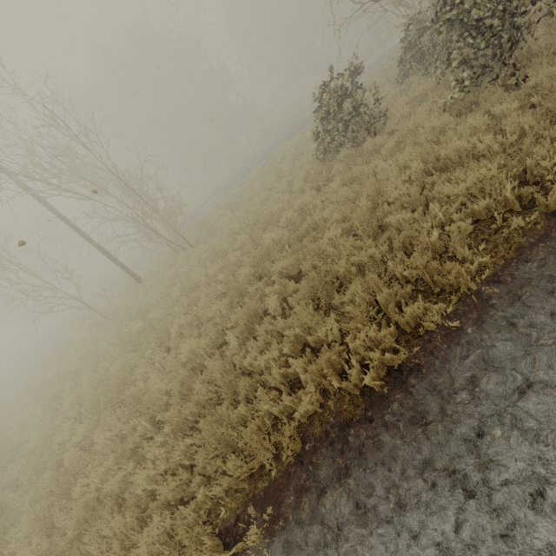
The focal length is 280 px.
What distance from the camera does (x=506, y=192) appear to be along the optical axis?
4082 millimetres

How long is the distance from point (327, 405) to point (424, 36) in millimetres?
12289

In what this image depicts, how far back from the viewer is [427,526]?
2.53m

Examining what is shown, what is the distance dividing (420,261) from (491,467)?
2340 millimetres

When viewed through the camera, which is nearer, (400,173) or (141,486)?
(141,486)

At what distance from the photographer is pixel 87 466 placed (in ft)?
19.3

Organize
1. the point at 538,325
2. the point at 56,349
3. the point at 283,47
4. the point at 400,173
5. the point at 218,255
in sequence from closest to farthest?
the point at 538,325 → the point at 400,173 → the point at 218,255 → the point at 56,349 → the point at 283,47

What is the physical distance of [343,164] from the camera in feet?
28.7

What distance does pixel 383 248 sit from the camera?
458cm

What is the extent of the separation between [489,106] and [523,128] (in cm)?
132

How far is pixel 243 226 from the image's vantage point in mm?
10969

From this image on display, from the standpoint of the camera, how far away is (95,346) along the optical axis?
11.9 m

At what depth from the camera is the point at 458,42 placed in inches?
285

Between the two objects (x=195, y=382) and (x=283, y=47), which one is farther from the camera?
(x=283, y=47)

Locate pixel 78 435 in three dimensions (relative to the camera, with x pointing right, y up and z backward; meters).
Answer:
(-4.85, -3.84, -6.77)

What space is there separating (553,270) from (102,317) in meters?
18.6

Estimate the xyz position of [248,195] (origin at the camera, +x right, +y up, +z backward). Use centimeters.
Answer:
(-148, 409, -1370)

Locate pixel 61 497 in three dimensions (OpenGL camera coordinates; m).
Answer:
(-4.38, -4.43, -5.62)

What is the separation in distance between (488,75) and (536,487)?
8.46m

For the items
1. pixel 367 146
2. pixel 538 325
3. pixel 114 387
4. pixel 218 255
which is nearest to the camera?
pixel 538 325

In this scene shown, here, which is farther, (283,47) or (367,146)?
(283,47)

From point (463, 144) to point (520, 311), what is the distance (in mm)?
3536
